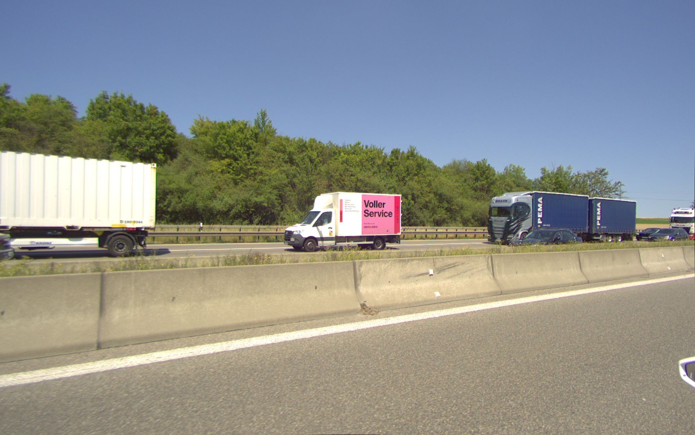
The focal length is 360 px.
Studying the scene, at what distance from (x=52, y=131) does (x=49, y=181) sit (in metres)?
28.3

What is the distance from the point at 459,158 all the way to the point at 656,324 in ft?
214

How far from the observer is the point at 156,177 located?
15298 mm

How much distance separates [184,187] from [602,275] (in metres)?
31.8

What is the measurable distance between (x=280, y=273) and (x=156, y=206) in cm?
1245

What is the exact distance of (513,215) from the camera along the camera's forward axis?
2698cm

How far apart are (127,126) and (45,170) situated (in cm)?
2746

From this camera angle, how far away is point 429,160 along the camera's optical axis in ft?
210

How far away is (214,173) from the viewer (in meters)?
36.8

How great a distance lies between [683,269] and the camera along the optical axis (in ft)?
39.1

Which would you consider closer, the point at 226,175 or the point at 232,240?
the point at 232,240

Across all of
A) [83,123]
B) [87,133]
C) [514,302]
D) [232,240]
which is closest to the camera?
[514,302]

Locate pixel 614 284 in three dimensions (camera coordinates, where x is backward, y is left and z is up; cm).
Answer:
(-887, -658, -153)

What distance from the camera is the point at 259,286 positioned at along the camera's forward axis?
512 cm

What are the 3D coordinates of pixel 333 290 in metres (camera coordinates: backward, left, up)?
(-5.78, 0.26, -1.09)

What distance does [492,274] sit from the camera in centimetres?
776

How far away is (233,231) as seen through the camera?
964 inches

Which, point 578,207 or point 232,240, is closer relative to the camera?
point 232,240

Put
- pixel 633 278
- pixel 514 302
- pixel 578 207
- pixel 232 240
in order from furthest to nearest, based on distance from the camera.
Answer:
pixel 578 207, pixel 232 240, pixel 633 278, pixel 514 302

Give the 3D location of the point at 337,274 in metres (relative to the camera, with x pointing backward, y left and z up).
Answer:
(-5.84, 0.20, -0.86)

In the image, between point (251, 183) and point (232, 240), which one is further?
point (251, 183)

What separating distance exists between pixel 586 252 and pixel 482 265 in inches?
172

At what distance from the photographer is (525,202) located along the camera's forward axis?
27682 mm
